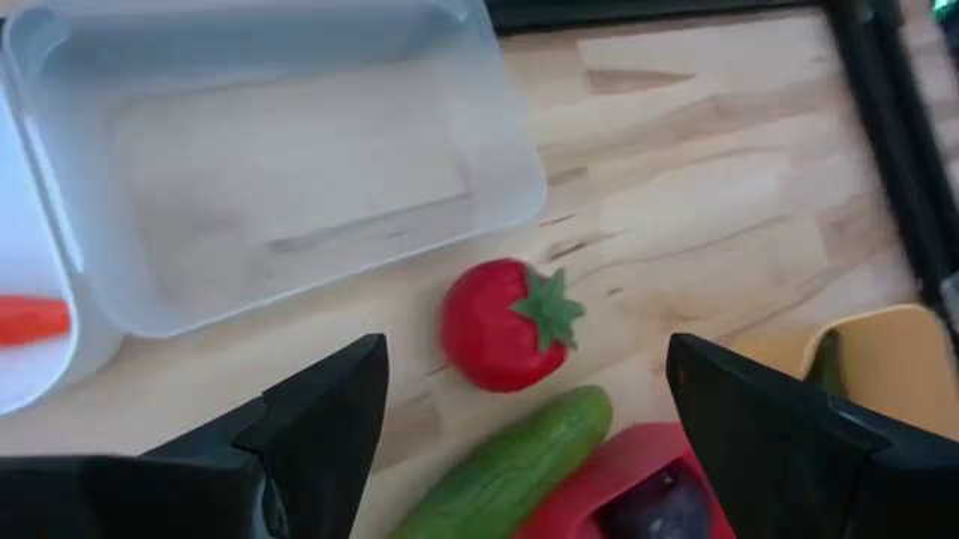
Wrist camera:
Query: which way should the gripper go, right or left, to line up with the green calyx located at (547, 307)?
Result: Right
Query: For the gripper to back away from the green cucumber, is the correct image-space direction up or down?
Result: Up
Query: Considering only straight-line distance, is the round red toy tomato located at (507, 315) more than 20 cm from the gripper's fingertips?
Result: No
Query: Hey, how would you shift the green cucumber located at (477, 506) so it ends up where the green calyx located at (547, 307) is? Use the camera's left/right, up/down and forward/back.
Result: 3.4 cm right, 9.5 cm up and 0.5 cm forward
